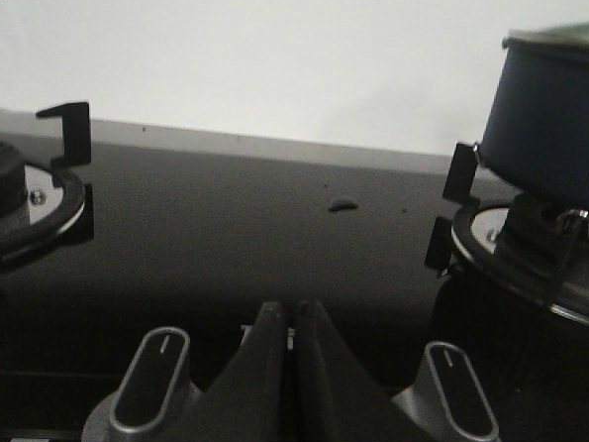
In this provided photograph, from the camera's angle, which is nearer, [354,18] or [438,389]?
[438,389]

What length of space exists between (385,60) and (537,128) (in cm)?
28.2

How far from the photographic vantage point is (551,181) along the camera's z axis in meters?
0.276

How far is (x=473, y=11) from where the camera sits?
1.690 feet

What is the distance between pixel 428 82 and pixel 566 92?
0.298 metres

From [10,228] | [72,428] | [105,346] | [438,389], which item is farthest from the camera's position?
[10,228]

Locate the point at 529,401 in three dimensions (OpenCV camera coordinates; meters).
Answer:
(0.104, 0.080, 0.223)

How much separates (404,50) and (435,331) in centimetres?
36.6

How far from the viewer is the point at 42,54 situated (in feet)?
1.632

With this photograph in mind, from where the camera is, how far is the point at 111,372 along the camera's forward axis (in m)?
0.207

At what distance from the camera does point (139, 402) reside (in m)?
0.119

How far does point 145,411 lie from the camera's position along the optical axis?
117mm

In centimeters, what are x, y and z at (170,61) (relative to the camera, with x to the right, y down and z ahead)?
(-13.1, -16.8, 51.2)

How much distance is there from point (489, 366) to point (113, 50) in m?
0.456

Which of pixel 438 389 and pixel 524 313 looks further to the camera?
pixel 524 313

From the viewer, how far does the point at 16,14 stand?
47.8 centimetres

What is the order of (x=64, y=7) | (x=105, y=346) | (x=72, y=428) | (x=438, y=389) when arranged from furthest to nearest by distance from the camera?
1. (x=64, y=7)
2. (x=105, y=346)
3. (x=72, y=428)
4. (x=438, y=389)

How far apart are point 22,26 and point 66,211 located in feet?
0.929

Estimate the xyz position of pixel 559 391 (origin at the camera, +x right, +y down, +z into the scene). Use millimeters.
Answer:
(123, 79, 232)

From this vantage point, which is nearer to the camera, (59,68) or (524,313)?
(524,313)

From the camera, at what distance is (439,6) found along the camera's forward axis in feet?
1.675

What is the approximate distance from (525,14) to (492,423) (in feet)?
1.726

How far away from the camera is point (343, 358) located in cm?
8.8
